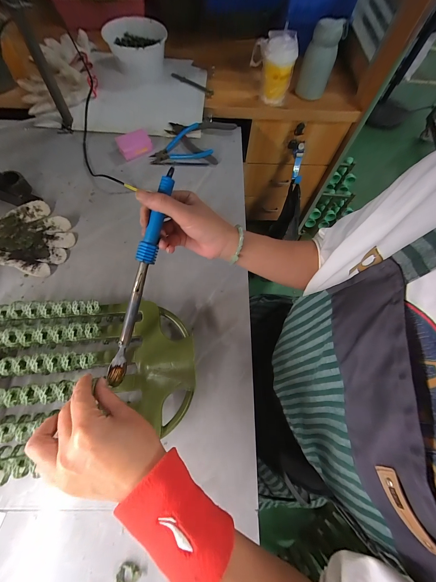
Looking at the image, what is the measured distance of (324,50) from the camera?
55.3cm

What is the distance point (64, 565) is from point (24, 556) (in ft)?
0.170

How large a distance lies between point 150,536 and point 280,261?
1.130 ft

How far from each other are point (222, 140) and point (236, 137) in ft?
0.125

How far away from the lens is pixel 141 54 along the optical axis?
63.9 cm

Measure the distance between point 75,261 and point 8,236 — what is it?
15.5cm

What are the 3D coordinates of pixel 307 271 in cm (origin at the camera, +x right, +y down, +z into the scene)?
(14.9, -3.2, 37.8)

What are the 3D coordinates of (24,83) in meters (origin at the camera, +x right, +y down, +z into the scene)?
(-0.515, -0.552, 0.608)

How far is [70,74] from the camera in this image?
640 mm

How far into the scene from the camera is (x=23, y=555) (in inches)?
11.45

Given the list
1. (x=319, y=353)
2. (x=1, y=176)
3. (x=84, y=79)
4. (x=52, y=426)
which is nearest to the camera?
(x=52, y=426)

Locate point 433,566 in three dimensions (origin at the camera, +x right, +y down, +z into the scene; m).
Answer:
(0.160, 0.204, 0.169)

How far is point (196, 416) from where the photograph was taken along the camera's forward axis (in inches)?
14.24

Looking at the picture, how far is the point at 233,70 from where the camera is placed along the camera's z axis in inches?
28.11

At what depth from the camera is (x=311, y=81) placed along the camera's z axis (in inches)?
23.98

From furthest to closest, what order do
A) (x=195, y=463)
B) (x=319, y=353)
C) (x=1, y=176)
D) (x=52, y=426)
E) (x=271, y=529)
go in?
(x=271, y=529), (x=1, y=176), (x=195, y=463), (x=319, y=353), (x=52, y=426)

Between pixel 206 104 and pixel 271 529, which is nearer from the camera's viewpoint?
pixel 206 104

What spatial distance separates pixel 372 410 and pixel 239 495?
245mm

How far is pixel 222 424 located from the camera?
0.363m

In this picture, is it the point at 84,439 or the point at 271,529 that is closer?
the point at 84,439

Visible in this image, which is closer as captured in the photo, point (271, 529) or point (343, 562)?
point (343, 562)

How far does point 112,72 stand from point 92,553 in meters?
1.119

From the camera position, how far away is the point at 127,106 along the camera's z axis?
0.664 metres
